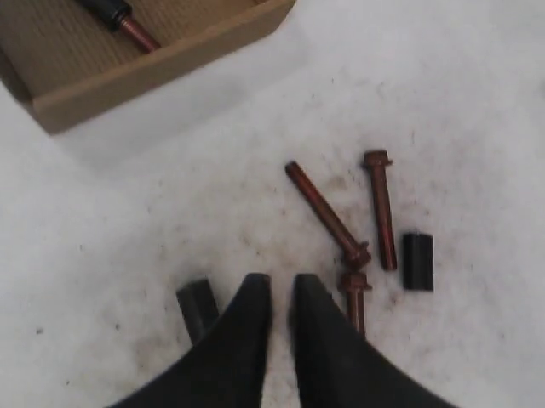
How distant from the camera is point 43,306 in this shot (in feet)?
0.672

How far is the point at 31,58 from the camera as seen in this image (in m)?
0.225

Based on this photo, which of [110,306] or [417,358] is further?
[417,358]

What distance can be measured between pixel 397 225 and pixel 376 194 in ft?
0.087

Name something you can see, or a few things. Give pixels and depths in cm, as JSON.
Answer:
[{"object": "sleeve", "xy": [197, 308], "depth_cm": 21.1}]

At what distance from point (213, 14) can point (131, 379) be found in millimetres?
211

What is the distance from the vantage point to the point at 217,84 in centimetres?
25.6

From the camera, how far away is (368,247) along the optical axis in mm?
263

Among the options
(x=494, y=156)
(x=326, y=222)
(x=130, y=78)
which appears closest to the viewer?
(x=130, y=78)

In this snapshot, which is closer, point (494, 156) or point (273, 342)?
point (273, 342)

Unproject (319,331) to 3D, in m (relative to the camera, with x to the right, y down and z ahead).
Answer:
(0.010, 0.031, 0.090)

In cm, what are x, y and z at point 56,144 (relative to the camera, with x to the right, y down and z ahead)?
(-11.3, -2.2, 22.2)

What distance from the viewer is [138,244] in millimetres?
224

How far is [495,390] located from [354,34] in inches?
9.91

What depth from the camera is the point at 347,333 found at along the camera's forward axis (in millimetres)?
84

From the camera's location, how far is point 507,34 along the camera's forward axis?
1.110 ft

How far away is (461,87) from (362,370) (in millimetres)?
292

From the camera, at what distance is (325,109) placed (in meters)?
0.275
